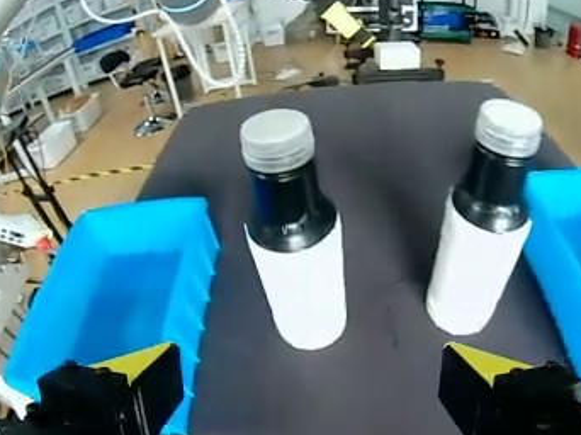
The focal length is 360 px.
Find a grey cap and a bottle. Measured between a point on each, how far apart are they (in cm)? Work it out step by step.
Grey cap: at (276, 136), depth ~ 17.7 cm
Bottle: at (485, 230), depth ~ 21.3 cm
Gap in the image plane ~ 13.5 cm
Depth gap = 21.3 - 17.7 = 3.6 cm
Distance = sqrt(gap in the image plane**2 + depth gap**2) = sqrt(13.5**2 + 3.6**2) = 14.0 cm
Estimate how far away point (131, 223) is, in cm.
35.9
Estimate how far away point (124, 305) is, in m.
0.331
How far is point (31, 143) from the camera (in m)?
2.030
